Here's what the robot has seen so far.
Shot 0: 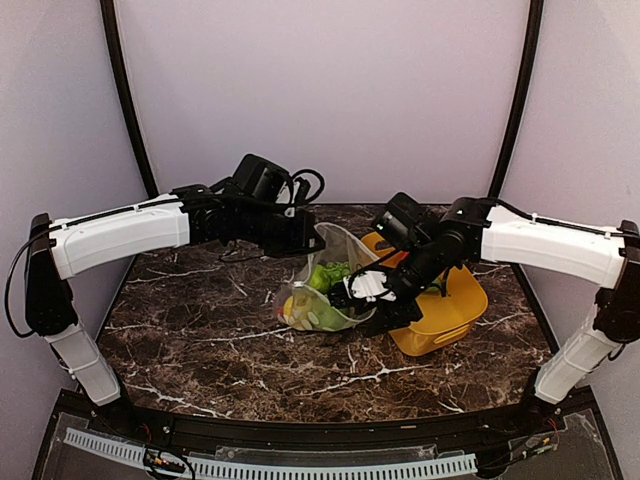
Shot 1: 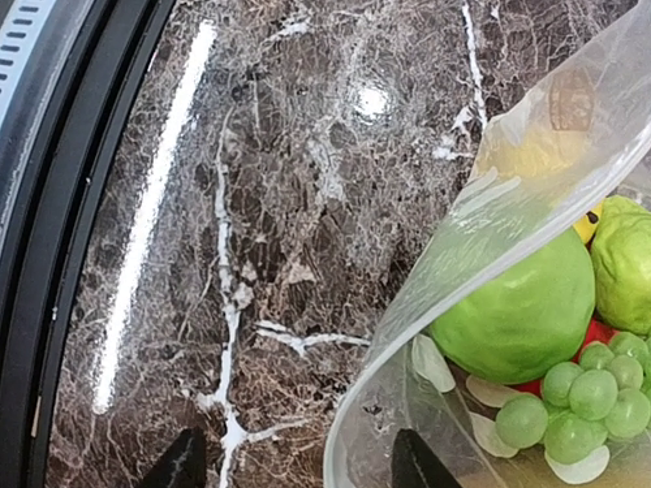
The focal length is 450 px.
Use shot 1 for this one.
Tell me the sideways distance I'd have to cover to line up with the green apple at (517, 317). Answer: right 8.0 centimetres
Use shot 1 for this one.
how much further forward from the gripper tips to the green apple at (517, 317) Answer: about 5.7 centimetres
